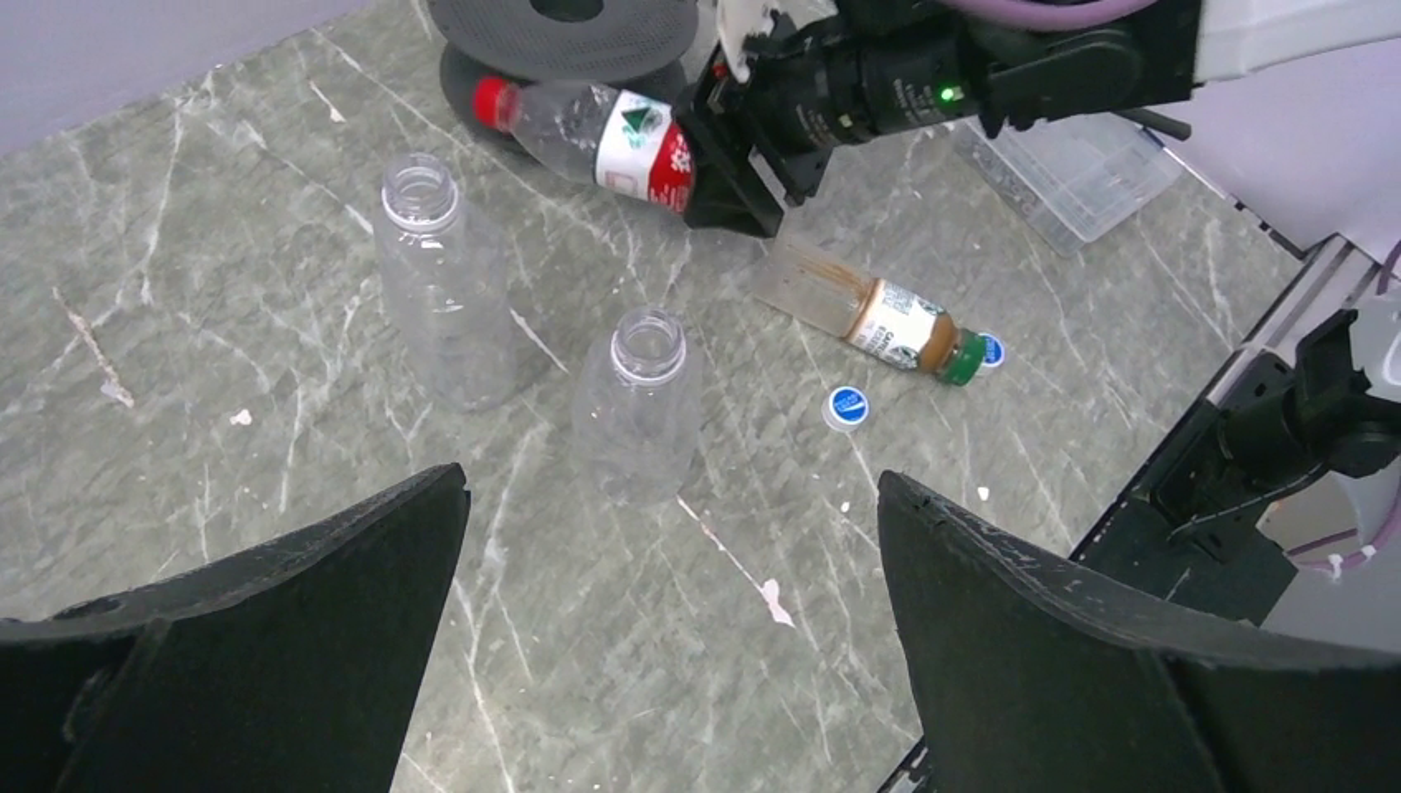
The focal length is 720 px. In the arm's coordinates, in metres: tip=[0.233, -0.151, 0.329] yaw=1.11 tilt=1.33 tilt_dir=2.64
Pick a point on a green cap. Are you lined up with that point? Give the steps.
Green cap: pixel (964, 354)
Spot straight below the gripper: (609, 651)
Error right in the image ≈ 0.239 m
Error up in the image ≈ 0.204 m
Image right, in the arm's axes = (cos(yaw), sin(yaw)) = (cos(1.11), sin(1.11)) = (0.445, 0.896)
Image up, in the arm's axes = (-sin(yaw), cos(yaw)) = (-0.896, 0.445)
Move = error right × image right + error up × image up = 0.239 × (0.445, 0.896) + 0.204 × (-0.896, 0.445) = (-0.076, 0.305) m
Target = tip + move = (0.233, -0.151) + (-0.076, 0.305) = (0.157, 0.154) m
Length of the move = √((-0.076)² + 0.305²) = 0.314 m
Lined up (within 0.02 m)? 0.314 ≥ 0.02, so no
